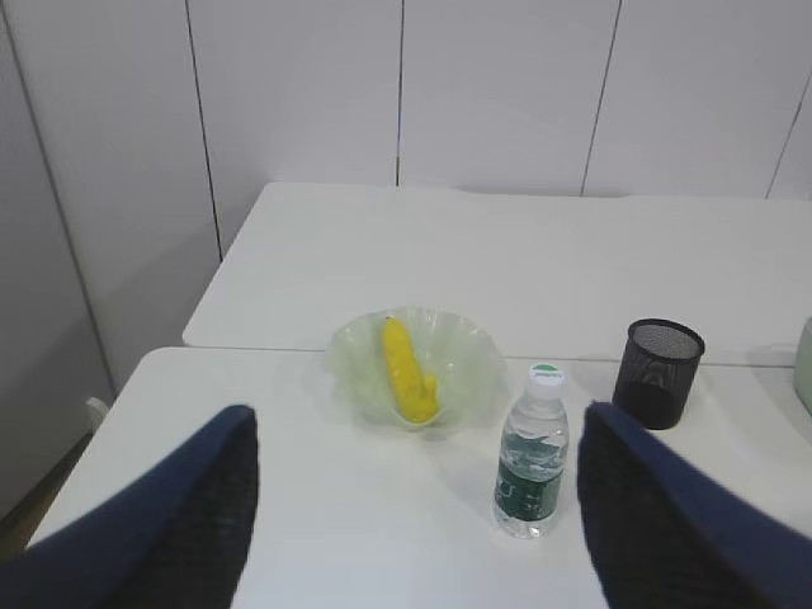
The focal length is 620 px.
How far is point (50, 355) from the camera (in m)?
1.425
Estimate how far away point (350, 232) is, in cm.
116.3
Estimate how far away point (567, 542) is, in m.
0.599
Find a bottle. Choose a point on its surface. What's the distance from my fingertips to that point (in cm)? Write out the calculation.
Where the fingertips would meet: at (418, 448), depth ≈ 12.0 cm
Bottle: at (530, 451), depth ≈ 55.1 cm
Forward = object depth - fingertip depth = 55.1 - 12.0 = 43.1 cm
Right of the fingertips ≈ 10.7 cm
Down from the fingertips ≈ 11.5 cm
Distance = √(forward² + right² + down²) = √(43.1² + 10.7² + 11.5²) = 45.9 cm
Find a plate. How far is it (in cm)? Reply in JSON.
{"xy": [357, 369], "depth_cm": 78.1}
